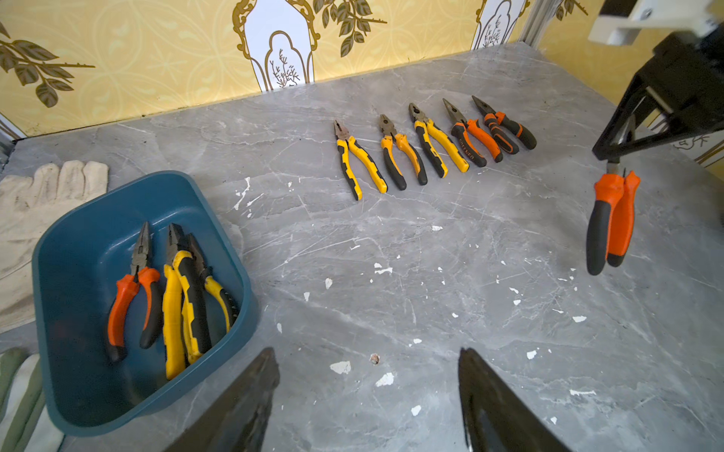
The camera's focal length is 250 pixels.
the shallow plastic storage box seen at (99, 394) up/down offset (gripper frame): 15.0 cm down.
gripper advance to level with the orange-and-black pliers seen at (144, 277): 17.0 cm.
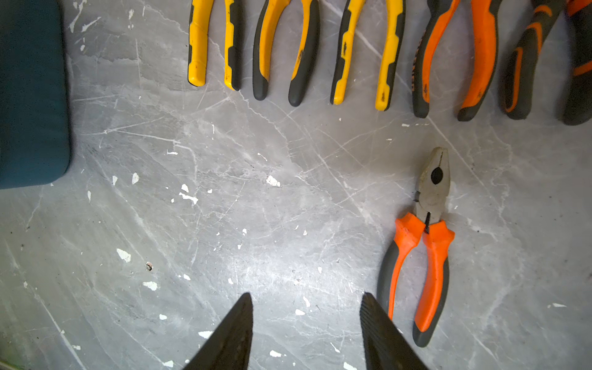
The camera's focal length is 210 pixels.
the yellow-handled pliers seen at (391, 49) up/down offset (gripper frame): 10.5 cm up.
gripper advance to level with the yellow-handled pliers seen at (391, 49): 13.4 cm.
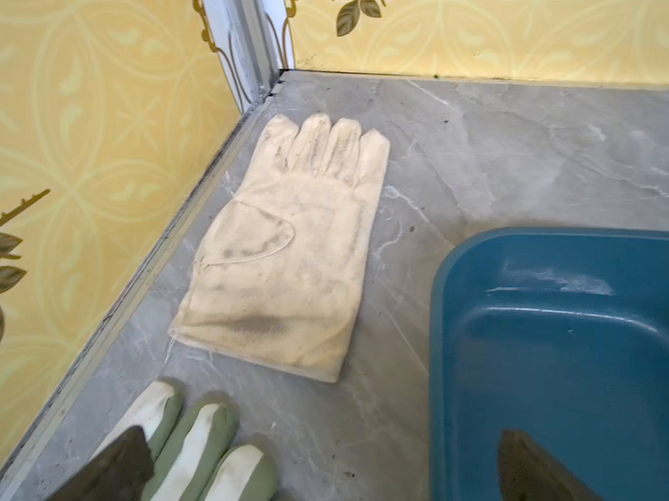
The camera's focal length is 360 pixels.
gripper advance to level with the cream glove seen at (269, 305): 15.6 cm.
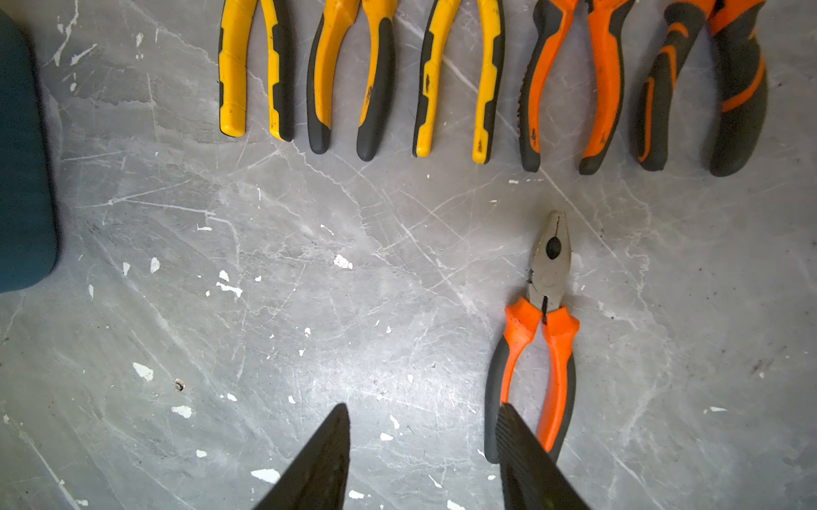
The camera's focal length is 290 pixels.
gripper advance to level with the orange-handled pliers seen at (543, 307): 8.9 cm.
